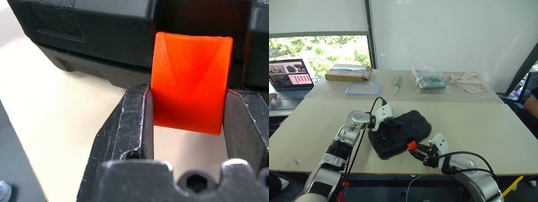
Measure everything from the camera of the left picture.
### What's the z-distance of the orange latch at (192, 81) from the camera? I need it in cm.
10.1 cm

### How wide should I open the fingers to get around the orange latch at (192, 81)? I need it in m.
0.030 m

